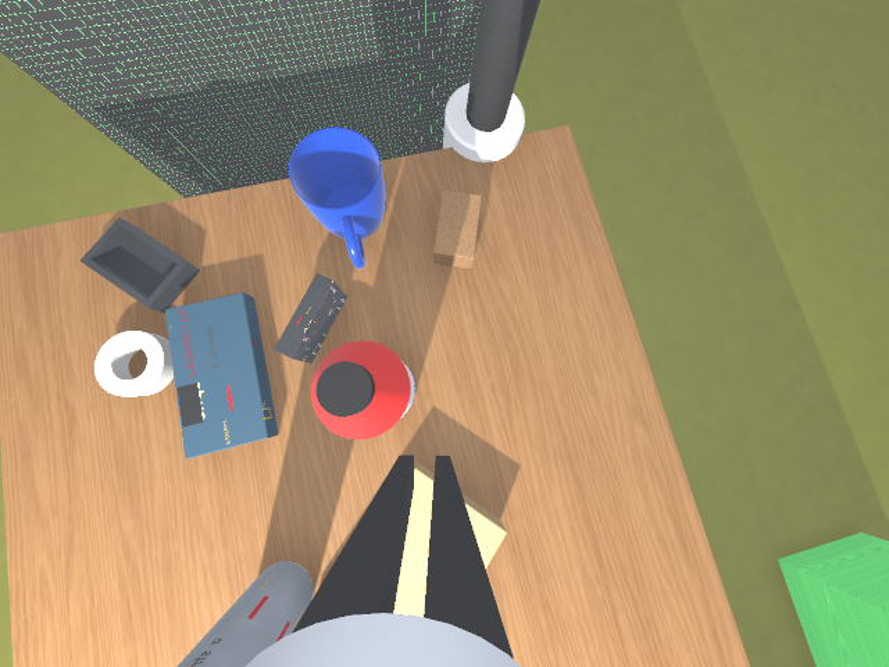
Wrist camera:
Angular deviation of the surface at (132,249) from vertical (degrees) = 90 degrees
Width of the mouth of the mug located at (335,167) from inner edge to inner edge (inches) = 3in
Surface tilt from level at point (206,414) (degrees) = 0 degrees
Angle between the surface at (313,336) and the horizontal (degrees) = 90 degrees
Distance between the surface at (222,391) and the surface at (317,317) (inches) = 4in
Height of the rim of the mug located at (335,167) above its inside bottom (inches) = 3in
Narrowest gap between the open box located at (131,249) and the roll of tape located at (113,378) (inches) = 1in
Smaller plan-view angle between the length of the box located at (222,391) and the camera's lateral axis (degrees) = 76 degrees
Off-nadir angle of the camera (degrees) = 10 degrees
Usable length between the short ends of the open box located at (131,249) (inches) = 3in
